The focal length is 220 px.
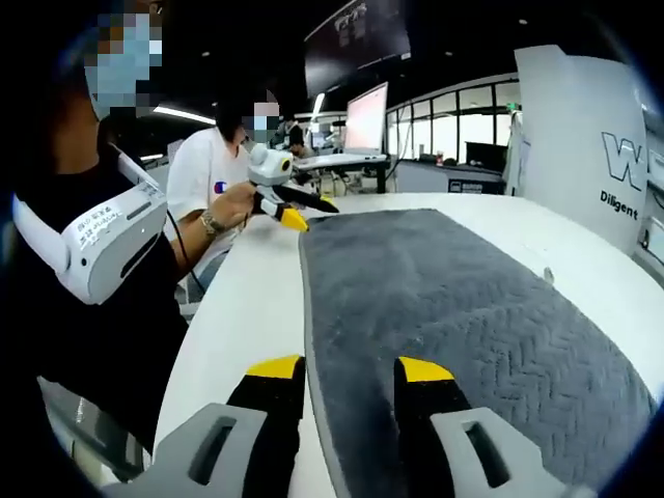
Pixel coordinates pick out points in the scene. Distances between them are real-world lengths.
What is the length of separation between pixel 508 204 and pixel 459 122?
409.2 centimetres

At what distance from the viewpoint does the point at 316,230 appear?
432 millimetres

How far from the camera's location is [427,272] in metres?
0.279

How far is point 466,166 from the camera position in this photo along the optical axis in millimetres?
2263

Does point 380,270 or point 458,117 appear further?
point 458,117

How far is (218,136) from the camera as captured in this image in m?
0.602

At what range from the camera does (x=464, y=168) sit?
2046mm

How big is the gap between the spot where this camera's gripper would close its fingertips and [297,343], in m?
0.084

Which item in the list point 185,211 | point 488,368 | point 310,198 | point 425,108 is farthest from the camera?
point 425,108

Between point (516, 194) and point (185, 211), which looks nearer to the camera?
point (185, 211)

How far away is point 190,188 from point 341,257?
556 mm

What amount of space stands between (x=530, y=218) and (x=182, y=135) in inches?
264.93

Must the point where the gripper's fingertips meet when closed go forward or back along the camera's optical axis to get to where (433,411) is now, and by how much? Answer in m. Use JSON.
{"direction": "back", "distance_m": 0.067}

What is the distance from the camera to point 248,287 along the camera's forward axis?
271 millimetres

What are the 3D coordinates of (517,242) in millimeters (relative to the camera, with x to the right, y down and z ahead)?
(369, -35, 360)

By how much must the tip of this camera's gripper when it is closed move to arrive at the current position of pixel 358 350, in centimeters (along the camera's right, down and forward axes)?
(0.2, 2.4, 5.1)

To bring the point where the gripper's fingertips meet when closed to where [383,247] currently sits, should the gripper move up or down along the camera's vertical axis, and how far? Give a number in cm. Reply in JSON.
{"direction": "up", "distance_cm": 7.3}

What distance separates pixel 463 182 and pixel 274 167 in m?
2.292

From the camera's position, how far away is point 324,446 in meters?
0.103

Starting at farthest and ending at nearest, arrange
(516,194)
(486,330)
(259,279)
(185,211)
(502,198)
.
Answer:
(516,194) > (502,198) > (185,211) > (259,279) > (486,330)

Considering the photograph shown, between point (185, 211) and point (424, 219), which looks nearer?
point (424, 219)

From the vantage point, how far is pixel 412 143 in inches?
206.78

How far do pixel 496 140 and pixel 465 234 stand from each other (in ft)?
12.399

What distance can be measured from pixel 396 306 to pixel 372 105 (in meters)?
0.662

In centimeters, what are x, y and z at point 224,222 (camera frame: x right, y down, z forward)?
(-24.3, -7.3, 39.7)

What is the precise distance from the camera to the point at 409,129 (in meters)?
5.148

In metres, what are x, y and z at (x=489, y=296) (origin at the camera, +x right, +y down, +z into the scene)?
(0.176, 0.046, 0.222)
